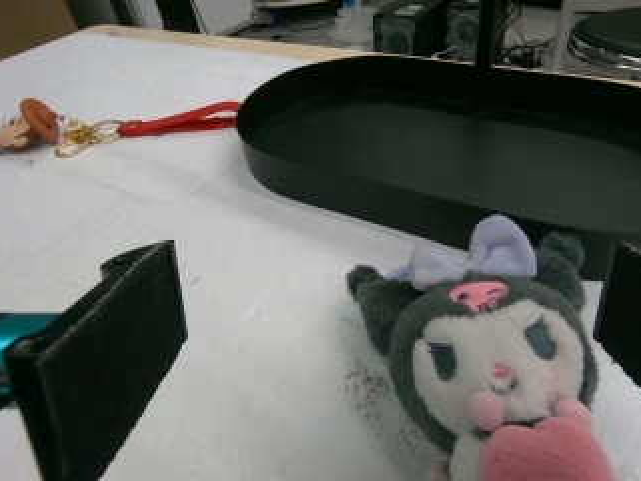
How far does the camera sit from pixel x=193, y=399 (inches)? 7.1
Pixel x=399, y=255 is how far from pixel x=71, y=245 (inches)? 7.7
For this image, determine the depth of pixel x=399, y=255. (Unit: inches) 8.8
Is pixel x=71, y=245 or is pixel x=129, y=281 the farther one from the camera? pixel x=71, y=245
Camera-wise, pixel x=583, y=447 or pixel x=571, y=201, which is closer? pixel x=583, y=447
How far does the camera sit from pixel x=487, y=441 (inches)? 4.2
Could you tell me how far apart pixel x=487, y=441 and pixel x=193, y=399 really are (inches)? 4.7
